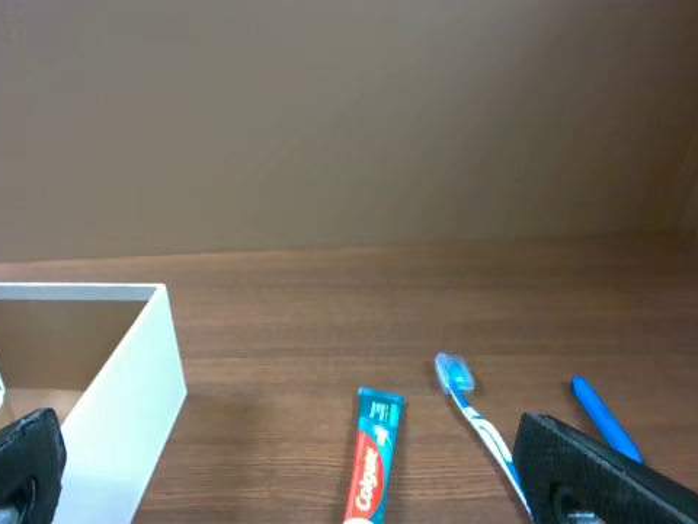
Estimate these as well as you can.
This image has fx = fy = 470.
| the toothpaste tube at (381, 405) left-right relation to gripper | Right |
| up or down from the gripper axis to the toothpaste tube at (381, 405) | Down |
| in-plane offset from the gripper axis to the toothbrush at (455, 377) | Right 12.1cm, down 16.8cm |
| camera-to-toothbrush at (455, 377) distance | 37.3cm |
